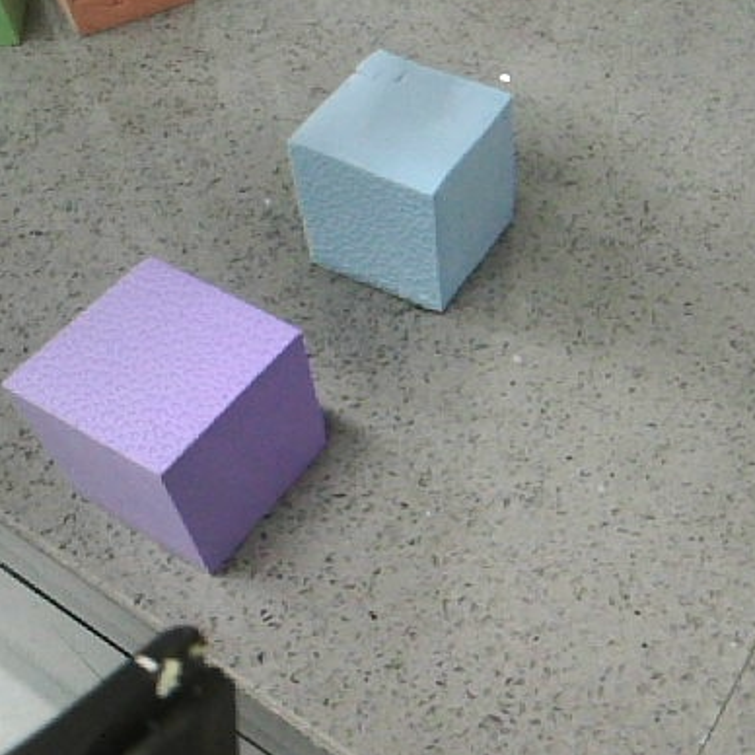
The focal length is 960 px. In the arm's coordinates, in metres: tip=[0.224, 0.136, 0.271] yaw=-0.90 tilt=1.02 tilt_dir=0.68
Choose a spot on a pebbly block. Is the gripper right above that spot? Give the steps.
Pebbly block: at (403, 166)
Spot straight below the gripper: below the picture
Offset right in the picture: about -0.033 m
Offset up in the picture: about 0.224 m
Picture right, in the arm's axes = (cos(yaw), sin(yaw)) = (cos(-0.90), sin(-0.90)) = (0.622, -0.783)
Picture up, in the arm's axes = (-sin(yaw), cos(yaw)) = (0.783, 0.622)
Move = offset right * picture right + offset up * picture up = -0.033 * (0.622, -0.783) + 0.224 * (0.783, 0.622) = (0.155, 0.165) m
Target = tip + move = (0.224, 0.136) + (0.155, 0.165) = (0.379, 0.301) m
Distance to move = sqrt(0.155^2 + 0.165^2) = 0.226 m
Lined up (within 0.02 m)? 0.226 >= 0.02, so no
